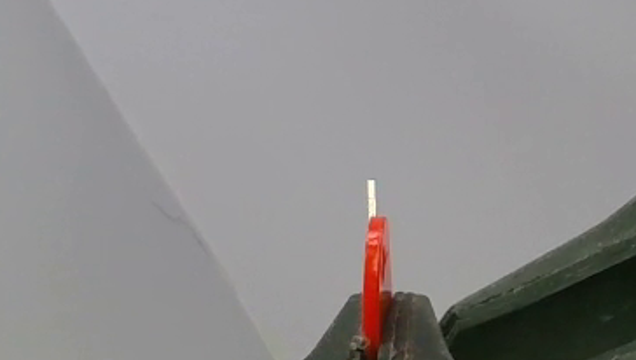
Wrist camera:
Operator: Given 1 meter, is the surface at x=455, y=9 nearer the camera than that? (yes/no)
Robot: yes
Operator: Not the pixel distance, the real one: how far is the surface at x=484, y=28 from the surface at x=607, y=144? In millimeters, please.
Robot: 174 millimeters
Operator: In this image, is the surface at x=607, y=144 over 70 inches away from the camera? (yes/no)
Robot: no
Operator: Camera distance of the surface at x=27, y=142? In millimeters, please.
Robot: 865 millimeters
